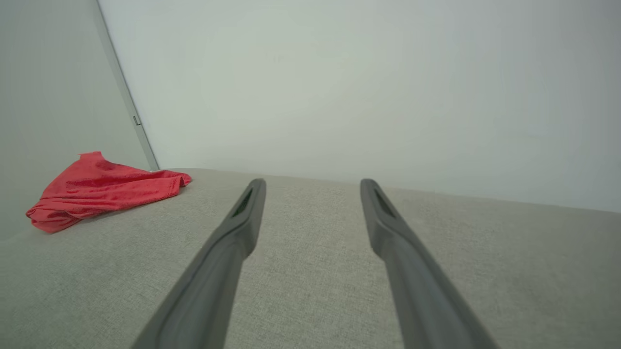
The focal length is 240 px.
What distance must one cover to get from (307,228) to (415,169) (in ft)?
1.243

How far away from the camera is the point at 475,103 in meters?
0.490

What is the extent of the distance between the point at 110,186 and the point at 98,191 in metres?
0.021

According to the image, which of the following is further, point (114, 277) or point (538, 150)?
point (538, 150)

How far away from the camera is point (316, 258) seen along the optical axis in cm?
28.6

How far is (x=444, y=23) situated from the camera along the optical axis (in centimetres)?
45.7

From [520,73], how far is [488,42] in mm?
87

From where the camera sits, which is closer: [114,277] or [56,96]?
[114,277]

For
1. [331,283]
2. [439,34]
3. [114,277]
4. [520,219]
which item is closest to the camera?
[331,283]

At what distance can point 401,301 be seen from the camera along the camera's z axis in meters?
0.065

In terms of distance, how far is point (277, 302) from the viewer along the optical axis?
0.779ft

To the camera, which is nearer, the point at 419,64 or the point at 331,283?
the point at 331,283

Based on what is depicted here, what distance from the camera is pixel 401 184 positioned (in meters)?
0.620

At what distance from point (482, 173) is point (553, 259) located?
0.320 meters

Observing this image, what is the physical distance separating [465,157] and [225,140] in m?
0.694

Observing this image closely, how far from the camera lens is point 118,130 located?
0.864m

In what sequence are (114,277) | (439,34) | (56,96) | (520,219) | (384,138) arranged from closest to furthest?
(114,277), (520,219), (439,34), (384,138), (56,96)

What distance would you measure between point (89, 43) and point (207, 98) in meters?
0.459

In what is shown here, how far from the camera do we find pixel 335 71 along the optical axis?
57.4cm

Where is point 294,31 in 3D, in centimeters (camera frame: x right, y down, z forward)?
(-3.5, -34.5, 57.4)

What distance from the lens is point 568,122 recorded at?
1.438 feet

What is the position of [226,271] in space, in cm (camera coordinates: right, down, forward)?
(-2.5, 3.0, 7.1)

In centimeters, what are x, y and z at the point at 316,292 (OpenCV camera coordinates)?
(0.8, 12.5, 24.4)
